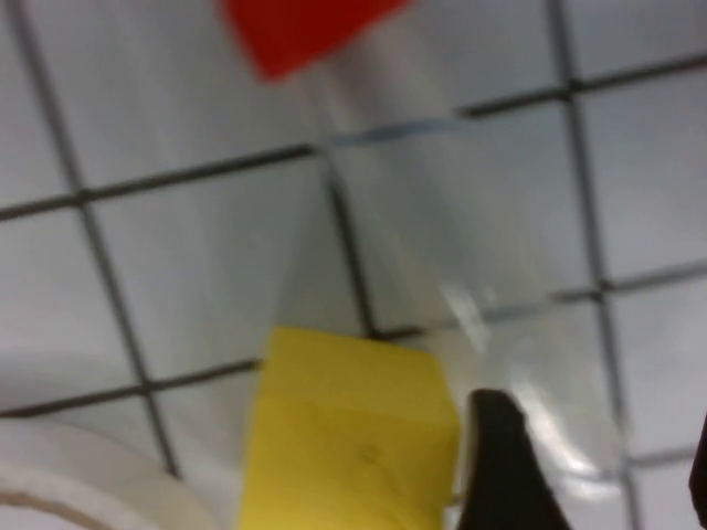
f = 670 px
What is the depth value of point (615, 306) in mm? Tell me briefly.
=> Approximately 145 mm.
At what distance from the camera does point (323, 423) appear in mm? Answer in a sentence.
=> It's 110 mm away.
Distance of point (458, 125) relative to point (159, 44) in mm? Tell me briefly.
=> About 60 mm, straight-line.
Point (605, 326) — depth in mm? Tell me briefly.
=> 146 mm, roughly.
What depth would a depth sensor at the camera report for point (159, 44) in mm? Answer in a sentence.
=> Point (159, 44) sits about 129 mm away.
